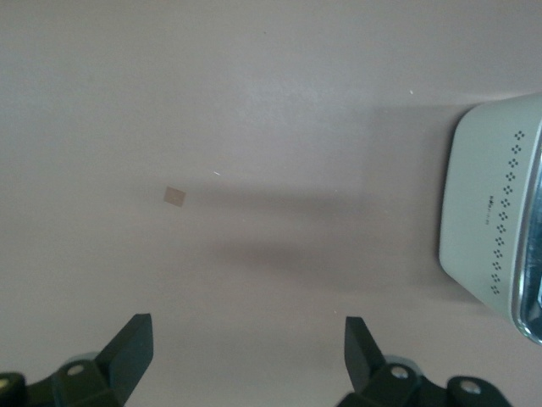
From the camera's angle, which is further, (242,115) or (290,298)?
(290,298)

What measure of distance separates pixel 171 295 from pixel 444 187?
44.1cm

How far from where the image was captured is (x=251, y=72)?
451mm

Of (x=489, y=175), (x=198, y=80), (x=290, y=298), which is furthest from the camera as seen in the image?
(x=290, y=298)

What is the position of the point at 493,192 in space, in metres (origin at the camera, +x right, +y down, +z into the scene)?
(0.235, -0.013, 0.346)

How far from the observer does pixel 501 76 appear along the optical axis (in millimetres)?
437

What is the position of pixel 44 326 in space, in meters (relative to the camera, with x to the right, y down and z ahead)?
(-0.378, 0.202, 0.536)

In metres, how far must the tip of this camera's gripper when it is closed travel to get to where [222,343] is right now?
0.406

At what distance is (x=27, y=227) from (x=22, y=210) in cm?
2.7

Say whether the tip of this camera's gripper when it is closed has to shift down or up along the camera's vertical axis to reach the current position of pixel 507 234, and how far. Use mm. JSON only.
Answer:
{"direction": "up", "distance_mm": 30}

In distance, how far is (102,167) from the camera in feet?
1.576

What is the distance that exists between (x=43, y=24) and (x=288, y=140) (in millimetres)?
376

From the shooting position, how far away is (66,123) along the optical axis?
474 millimetres

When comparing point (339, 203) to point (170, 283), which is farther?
point (170, 283)

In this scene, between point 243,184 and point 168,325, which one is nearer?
point 243,184

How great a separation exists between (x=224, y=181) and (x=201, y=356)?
11.45 inches

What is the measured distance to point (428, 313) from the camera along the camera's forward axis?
503 mm

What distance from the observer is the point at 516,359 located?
51.1 cm

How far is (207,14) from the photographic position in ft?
1.444

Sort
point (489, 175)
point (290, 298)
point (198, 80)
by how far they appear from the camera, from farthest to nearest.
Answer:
1. point (290, 298)
2. point (198, 80)
3. point (489, 175)

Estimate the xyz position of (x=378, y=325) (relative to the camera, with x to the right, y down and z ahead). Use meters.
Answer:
(0.165, 0.188, 0.510)

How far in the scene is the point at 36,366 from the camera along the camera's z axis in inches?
21.69

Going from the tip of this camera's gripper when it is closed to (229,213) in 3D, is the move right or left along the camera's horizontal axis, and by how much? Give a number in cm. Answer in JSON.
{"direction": "left", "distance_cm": 5.5}

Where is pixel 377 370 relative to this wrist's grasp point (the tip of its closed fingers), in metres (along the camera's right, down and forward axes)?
(0.046, -0.004, -0.054)

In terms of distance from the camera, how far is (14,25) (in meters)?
0.453

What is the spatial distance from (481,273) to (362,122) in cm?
23.9

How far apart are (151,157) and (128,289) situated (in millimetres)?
214
